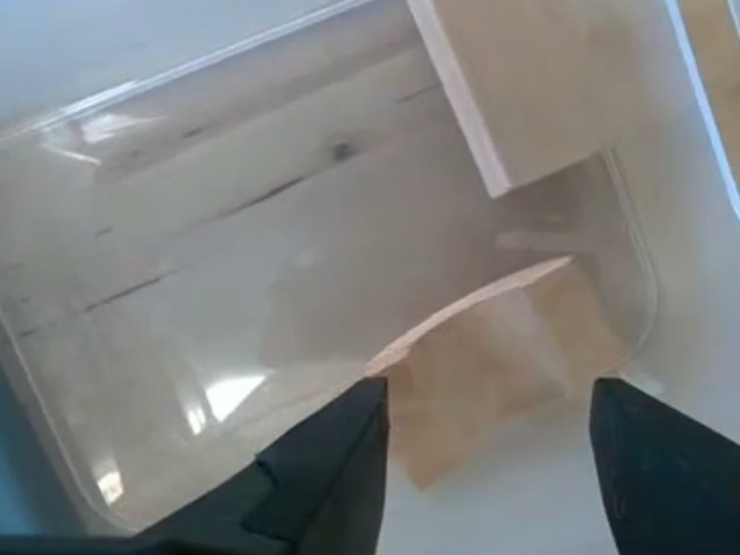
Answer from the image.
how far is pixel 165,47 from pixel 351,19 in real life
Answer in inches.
roughly 2.0 inches
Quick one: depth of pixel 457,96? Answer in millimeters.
roughly 152 millimeters
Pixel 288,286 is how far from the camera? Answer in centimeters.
roughly 19.0 centimeters
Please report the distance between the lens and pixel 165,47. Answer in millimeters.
roughly 187 millimeters
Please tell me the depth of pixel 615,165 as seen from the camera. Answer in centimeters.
roughly 17.7 centimeters
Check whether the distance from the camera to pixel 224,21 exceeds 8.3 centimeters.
yes
